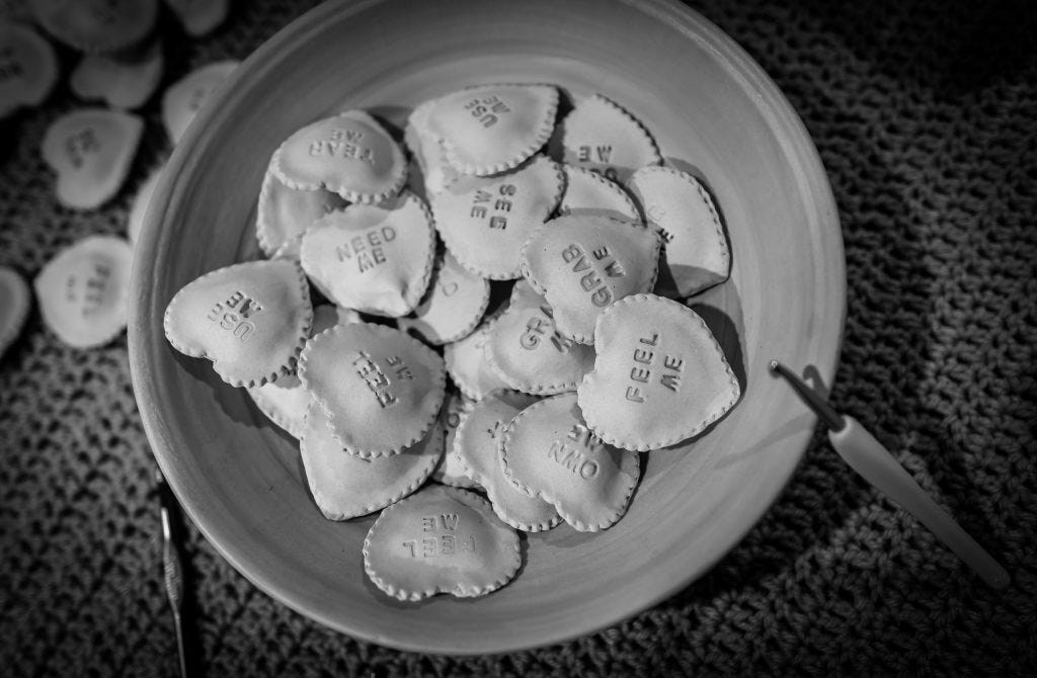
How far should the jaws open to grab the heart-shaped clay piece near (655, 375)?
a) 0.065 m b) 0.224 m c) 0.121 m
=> a)
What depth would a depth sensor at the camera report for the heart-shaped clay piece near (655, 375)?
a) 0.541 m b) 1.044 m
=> a)
